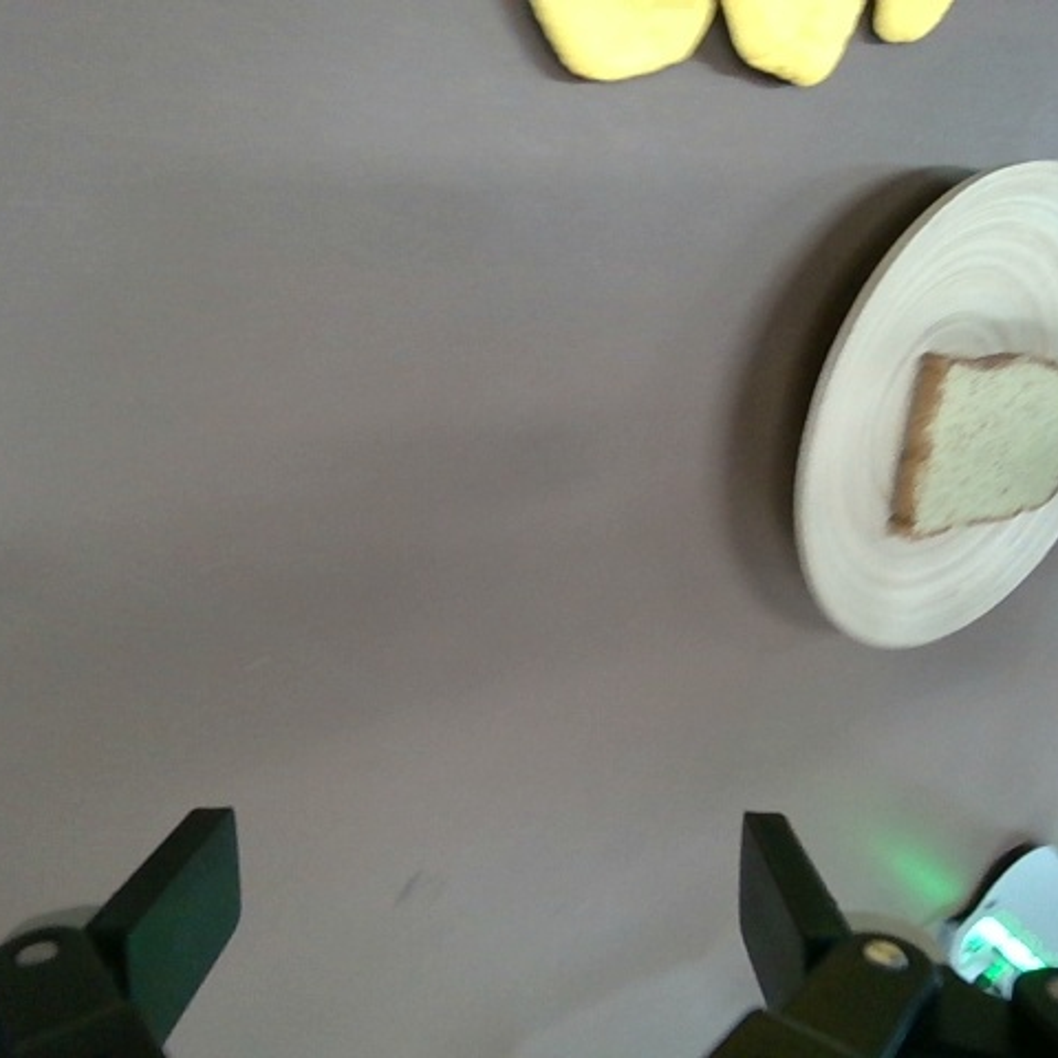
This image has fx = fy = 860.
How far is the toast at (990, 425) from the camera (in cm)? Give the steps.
Physical span ≈ 11.0 cm
Edges: (969, 525), (1007, 353)
Span in pixels = sqrt((1007 - 969)^2 + (525 - 353)^2) = 176 px
Distance from the camera = focal length * physical span / span in pixels = 860 * 11.0 / 176 = 53.8 cm
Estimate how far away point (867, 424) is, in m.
0.502
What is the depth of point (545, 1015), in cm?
58.1
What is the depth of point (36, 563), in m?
0.322
